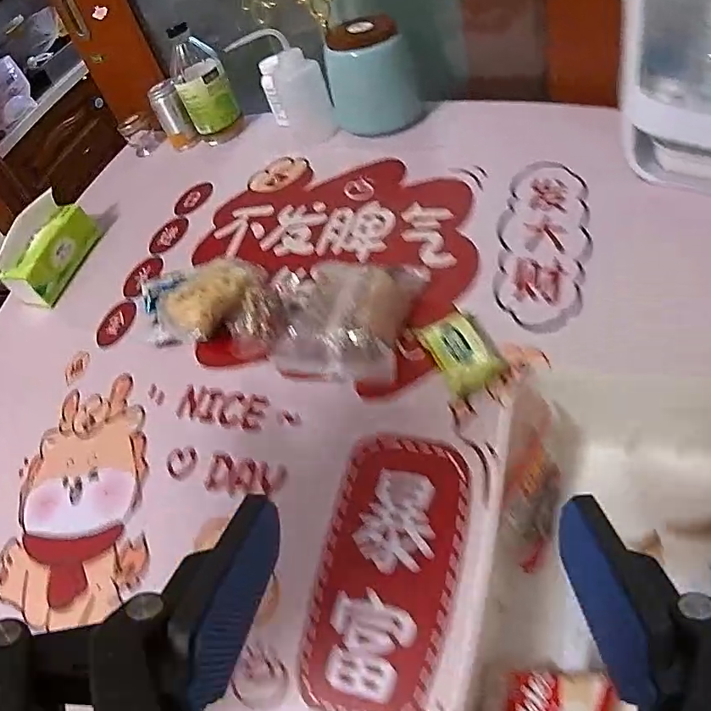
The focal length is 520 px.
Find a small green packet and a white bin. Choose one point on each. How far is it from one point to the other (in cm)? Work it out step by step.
Small green packet: at (460, 347), depth ≈ 38.7 cm
White bin: at (486, 597), depth ≈ 23.3 cm
Gap across the image ≈ 12.7 cm
Depth gap = 38.7 - 23.3 = 15.4 cm
Straight-line distance = sqrt(gap across the image^2 + depth gap^2) = sqrt(12.7^2 + 15.4^2) = 20.0 cm
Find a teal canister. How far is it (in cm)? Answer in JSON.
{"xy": [371, 76], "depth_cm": 51.6}
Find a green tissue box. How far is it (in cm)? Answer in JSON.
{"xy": [53, 246], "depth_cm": 52.6}
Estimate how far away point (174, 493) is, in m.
0.378
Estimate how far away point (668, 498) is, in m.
0.310
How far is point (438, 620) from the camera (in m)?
0.300
